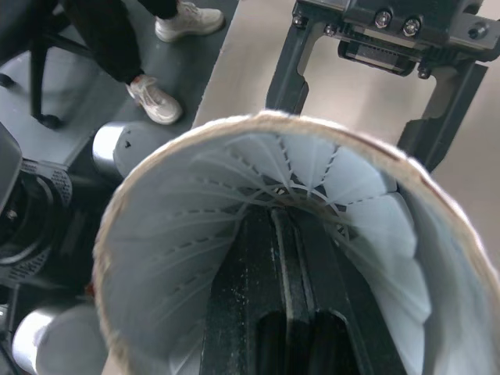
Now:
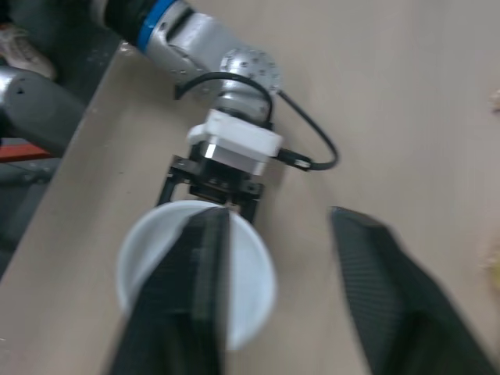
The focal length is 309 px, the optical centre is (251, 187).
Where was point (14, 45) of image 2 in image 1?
[146, 93]
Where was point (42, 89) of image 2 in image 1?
[148, 137]
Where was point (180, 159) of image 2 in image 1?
moved
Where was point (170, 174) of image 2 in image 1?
moved
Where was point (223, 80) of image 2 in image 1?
moved
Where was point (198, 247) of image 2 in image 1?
on the gripper
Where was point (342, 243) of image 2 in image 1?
on the gripper
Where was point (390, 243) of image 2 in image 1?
on the gripper
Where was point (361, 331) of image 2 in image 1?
on the gripper
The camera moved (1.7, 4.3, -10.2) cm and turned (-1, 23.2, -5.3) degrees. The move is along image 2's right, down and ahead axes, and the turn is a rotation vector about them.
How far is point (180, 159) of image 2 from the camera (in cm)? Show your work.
Match in image 1: it moved, so can't triangulate
Estimated depth ≈ 22.6 cm
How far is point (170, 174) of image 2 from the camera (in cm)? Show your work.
Match in image 1: it moved, so can't triangulate
Estimated depth ≈ 22.7 cm
